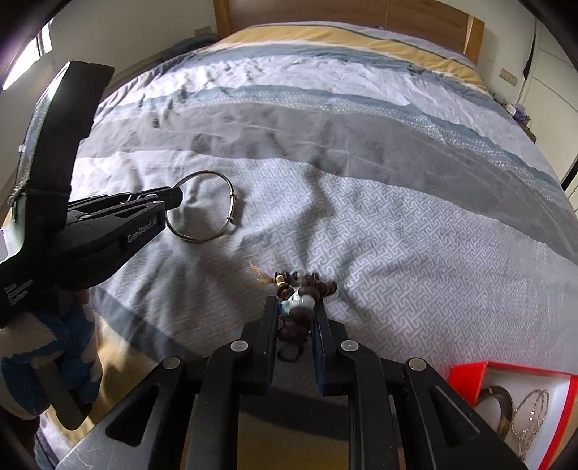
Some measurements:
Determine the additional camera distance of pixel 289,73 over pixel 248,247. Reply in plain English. Depth difference is 0.240 m.
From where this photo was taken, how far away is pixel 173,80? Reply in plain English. Approximately 0.503 m.
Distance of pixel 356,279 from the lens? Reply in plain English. Somewhere near 0.147 m.
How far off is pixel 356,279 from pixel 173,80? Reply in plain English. It comes to 0.806 m.
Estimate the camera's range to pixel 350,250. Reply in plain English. Estimated at 0.159 m.
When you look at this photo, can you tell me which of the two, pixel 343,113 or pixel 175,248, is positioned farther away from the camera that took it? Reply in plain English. Pixel 343,113 is the farther one.
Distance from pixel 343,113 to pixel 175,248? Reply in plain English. My estimate is 0.279 m.
